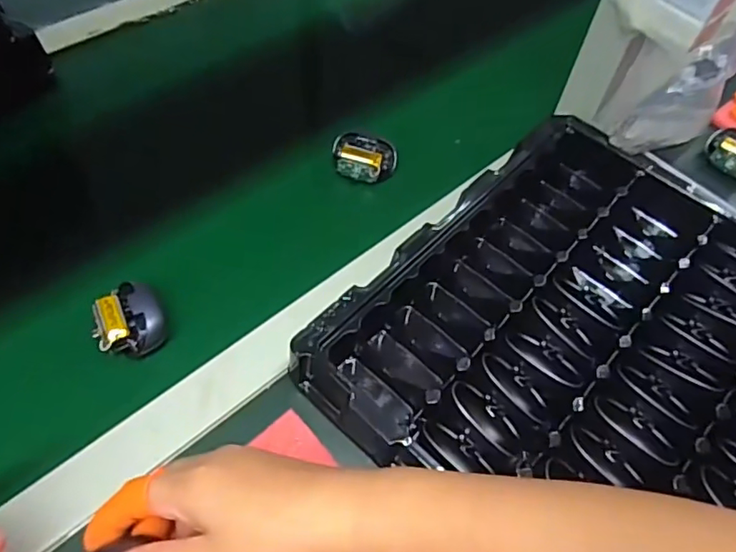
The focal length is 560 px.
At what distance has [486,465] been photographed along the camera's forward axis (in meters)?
0.36

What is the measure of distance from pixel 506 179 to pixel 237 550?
13.17 inches

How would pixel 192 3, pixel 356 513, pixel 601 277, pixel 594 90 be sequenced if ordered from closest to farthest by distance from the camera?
pixel 356 513, pixel 601 277, pixel 594 90, pixel 192 3

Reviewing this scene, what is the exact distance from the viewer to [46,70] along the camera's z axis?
54.8 cm

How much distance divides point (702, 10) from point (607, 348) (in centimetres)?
25.4

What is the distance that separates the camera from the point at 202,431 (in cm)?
37.0

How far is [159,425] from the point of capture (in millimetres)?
368

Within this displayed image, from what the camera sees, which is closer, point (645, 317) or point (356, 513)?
point (356, 513)

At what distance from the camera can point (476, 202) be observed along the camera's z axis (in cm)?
44.6

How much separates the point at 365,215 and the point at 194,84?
25.7cm

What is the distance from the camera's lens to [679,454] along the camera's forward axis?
13.95 inches

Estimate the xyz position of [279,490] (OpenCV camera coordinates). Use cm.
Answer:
(-4.3, 10.3, 27.2)

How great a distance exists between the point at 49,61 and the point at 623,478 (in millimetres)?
616

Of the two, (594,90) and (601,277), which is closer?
(601,277)

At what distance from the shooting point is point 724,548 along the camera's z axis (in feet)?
0.83

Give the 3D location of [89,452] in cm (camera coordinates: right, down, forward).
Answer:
(-17.8, 11.3, 36.0)

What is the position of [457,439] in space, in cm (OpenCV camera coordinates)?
(5.7, 10.5, 36.1)

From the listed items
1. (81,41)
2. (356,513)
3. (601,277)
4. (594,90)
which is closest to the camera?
(356,513)

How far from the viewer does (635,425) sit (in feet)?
1.22

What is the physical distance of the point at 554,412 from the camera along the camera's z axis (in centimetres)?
37.7

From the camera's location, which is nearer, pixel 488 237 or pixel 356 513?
pixel 356 513

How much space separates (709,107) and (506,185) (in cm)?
21.7

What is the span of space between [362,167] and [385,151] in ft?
0.10
